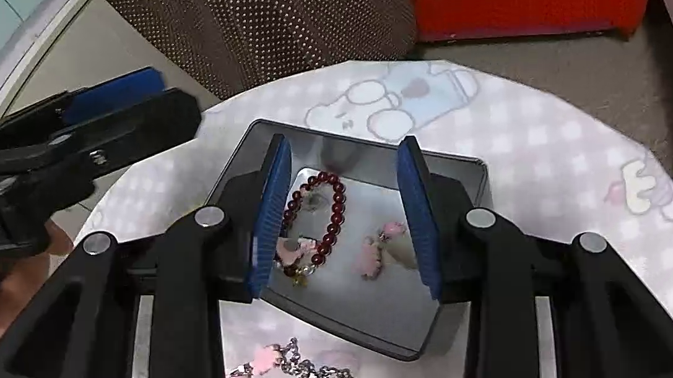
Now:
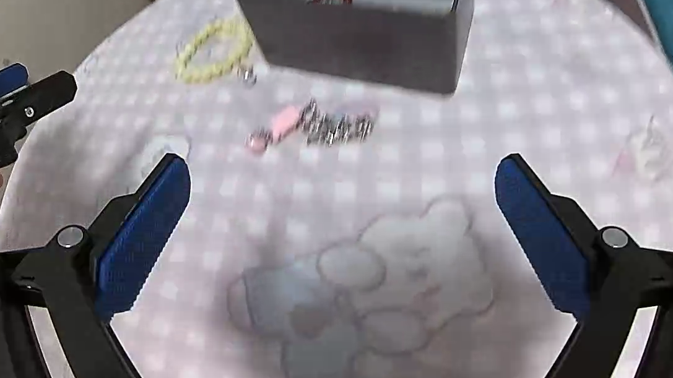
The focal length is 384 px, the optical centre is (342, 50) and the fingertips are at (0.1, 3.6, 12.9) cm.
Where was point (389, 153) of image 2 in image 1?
out of view
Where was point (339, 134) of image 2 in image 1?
out of view
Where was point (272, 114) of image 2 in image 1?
[256, 342]
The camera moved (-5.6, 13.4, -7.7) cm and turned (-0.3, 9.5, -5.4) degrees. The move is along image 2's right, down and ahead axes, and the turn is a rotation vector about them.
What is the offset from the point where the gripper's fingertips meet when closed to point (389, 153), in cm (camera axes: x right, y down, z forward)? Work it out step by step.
Same point in image 1: out of view, so can't triangulate
Depth ~ 21.3 cm
Right of the camera ~ 2.7 cm
Down from the camera ~ 5.9 cm
From the fingertips = (right, down, depth) - fingertips = (2.7, 5.9, 21.3) - (0.1, 3.6, 12.9) = (2.6, 2.3, 8.4) cm
Between the fingers? no
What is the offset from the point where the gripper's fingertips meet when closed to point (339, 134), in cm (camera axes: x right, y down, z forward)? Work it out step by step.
Same point in image 1: out of view, so can't triangulate
Depth ~ 22.9 cm
Right of the camera = (x - centre x) * depth / focal length = (339 - 342) * 22.9 / 384 = -0.2 cm
Down from the camera = (y - centre y) * depth / focal length = (134 - 50) * 22.9 / 384 = 5.0 cm
From the fingertips = (right, down, depth) - fingertips = (-0.2, 5.0, 22.9) - (0.1, 3.6, 12.9) = (-0.3, 1.4, 10.0) cm
Between the fingers? no
